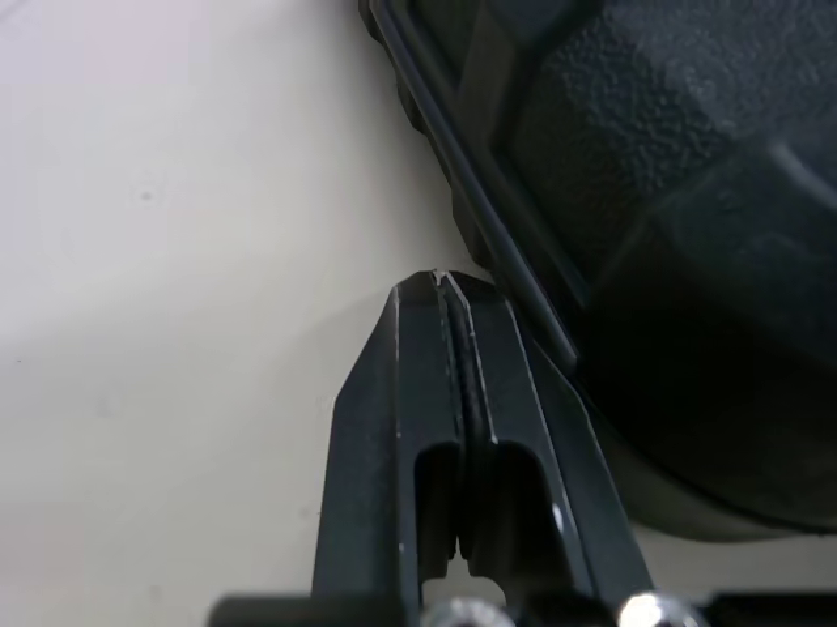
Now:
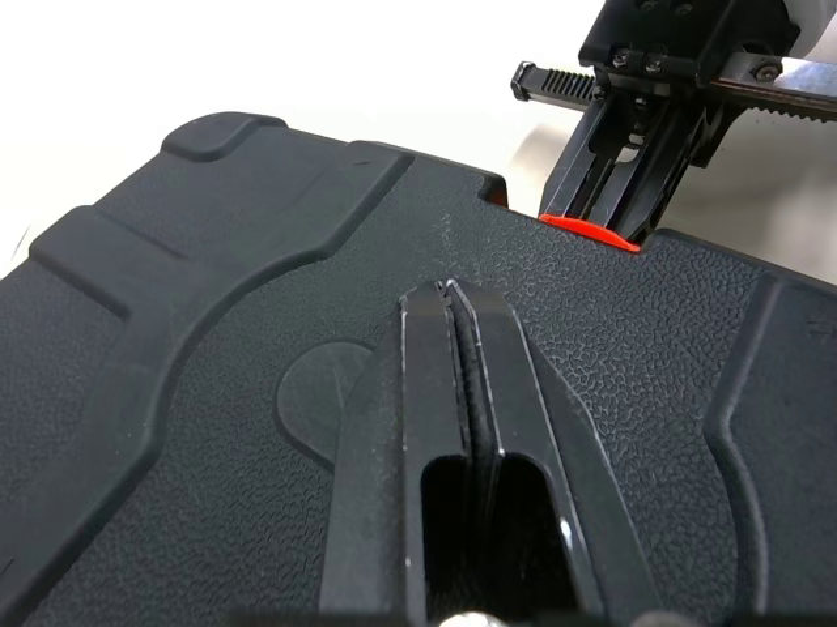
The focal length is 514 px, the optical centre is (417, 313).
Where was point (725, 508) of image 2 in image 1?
moved
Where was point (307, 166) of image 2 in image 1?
out of view
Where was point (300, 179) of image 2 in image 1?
out of view
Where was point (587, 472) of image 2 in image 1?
on the gripper
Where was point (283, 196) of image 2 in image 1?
out of view
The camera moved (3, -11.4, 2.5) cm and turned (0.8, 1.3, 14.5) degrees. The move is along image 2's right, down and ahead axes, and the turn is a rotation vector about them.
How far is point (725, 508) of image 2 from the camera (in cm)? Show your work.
In image 1: it moved, so can't triangulate
Depth by eye ≈ 8.1 cm
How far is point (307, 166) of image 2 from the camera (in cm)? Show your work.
In image 1: out of view, so can't triangulate
Depth by eye ≈ 15.0 cm
